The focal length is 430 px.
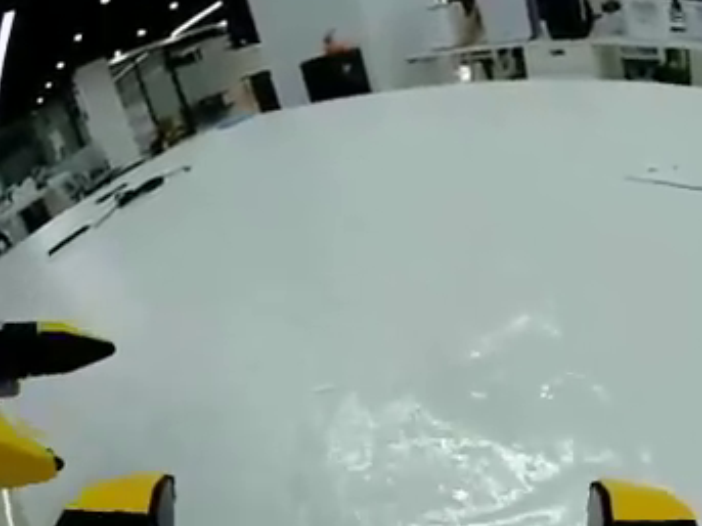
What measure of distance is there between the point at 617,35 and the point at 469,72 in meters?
2.349

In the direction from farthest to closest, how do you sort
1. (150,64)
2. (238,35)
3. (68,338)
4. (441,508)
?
1. (150,64)
2. (238,35)
3. (68,338)
4. (441,508)

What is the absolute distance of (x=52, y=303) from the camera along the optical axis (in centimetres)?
52.8

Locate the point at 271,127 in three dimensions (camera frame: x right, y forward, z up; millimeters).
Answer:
(-230, 1176, 383)

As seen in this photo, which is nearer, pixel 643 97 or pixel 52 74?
pixel 643 97

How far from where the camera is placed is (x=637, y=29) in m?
1.566

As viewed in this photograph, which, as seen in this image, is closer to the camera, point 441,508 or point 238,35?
point 441,508

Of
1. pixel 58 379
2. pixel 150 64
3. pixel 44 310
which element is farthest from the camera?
pixel 150 64

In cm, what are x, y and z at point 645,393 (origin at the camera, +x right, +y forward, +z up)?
(15.4, 18.2, -6.9)

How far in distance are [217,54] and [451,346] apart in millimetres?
6223

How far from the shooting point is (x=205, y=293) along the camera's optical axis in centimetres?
41.4

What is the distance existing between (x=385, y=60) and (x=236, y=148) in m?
1.769

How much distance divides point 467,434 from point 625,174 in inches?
14.04

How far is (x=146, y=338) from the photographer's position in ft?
1.219

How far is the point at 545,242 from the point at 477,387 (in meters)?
0.161

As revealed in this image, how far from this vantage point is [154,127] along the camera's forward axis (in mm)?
5393

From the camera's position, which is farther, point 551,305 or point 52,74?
point 52,74

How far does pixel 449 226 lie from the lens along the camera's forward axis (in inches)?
15.56

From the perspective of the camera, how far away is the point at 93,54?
4.504 metres

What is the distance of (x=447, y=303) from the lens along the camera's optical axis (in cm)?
29.9

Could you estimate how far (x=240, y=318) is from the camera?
35.7 cm

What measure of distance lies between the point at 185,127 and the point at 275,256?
5916mm

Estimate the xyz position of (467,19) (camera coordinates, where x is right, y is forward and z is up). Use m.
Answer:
(0.669, 2.211, 1.454)
